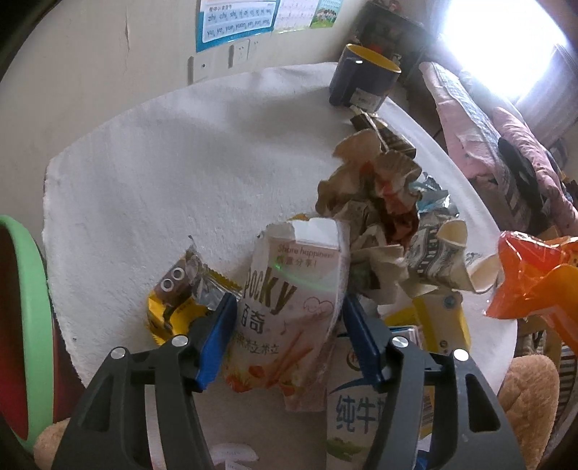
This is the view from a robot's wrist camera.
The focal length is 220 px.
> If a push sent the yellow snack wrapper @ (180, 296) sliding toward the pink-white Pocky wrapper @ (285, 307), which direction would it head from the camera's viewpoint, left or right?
Right.
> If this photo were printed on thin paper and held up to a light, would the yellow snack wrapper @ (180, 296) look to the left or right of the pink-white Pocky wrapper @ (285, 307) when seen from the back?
Right.
